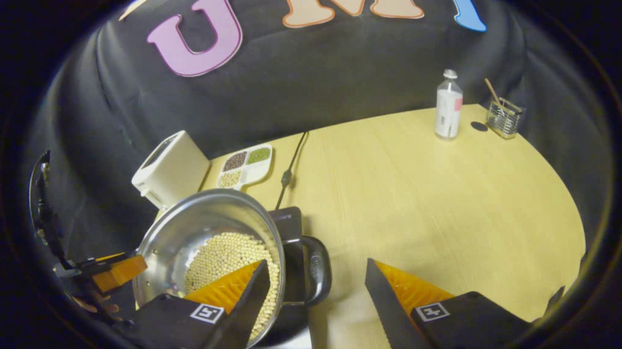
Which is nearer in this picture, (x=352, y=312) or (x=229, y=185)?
(x=352, y=312)

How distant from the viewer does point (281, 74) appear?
0.432 metres

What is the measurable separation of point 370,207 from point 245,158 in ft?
1.177

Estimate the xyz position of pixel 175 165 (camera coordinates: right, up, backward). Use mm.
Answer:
(-338, 31, -402)

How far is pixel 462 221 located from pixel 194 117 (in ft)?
2.292

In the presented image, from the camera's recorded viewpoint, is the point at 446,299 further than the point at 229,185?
No

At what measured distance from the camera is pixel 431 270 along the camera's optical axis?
20.8 cm

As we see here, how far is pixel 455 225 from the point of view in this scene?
0.243 m

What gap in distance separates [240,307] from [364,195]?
30.9 centimetres

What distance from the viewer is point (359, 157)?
433 mm

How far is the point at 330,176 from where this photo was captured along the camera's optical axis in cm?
41.2

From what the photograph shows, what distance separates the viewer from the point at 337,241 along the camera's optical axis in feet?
0.965

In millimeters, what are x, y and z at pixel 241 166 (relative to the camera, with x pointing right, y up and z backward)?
(-182, 24, -488)

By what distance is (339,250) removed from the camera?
280 mm

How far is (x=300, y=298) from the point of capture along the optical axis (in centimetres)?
17.8

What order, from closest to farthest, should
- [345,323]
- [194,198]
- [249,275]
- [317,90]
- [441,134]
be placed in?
[249,275] → [345,323] → [194,198] → [441,134] → [317,90]

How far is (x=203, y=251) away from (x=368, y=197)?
0.310m

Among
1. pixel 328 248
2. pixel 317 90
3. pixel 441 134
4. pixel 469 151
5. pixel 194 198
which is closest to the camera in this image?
pixel 194 198

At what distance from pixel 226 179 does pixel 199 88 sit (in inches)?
11.49

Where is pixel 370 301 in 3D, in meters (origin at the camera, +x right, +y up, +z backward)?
(0.079, -0.195, -0.201)

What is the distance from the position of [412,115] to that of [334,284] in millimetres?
548

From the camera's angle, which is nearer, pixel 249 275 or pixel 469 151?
pixel 249 275

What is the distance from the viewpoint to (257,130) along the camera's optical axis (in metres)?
0.556
